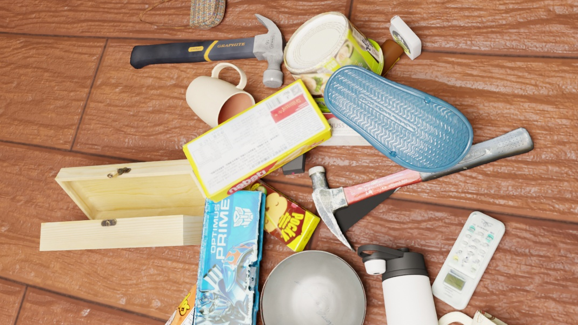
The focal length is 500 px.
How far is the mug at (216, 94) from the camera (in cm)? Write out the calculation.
Endpoints: (188, 106), (245, 73)
True size ≈ 11.1 cm
Size in the image = √((245 − 188)² + (106 − 73)²) = 66 px
Depth = focal length × true size / size in the image = 500 × 11.1 / 66 = 84.1 cm
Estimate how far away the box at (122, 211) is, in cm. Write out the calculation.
Endpoints: (41, 223), (202, 217)
True size ≈ 26.0 cm
Size in the image = √((202 − 41)² + (223 − 217)²) = 161 px
Depth = focal length × true size / size in the image = 500 × 26.0 / 161 = 80.7 cm
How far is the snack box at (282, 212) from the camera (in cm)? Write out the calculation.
Endpoints: (244, 188), (312, 232)
True size ≈ 12.8 cm
Size in the image = √((312 − 244)² + (232 − 188)²) = 81 px
Depth = focal length × true size / size in the image = 500 × 12.8 / 81 = 79.0 cm
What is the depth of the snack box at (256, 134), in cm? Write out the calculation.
Endpoints: (195, 177), (318, 107)
True size ≈ 20.6 cm
Size in the image = √((318 − 195)² + (177 − 107)²) = 142 px
Depth = focal length × true size / size in the image = 500 × 20.6 / 142 = 72.5 cm
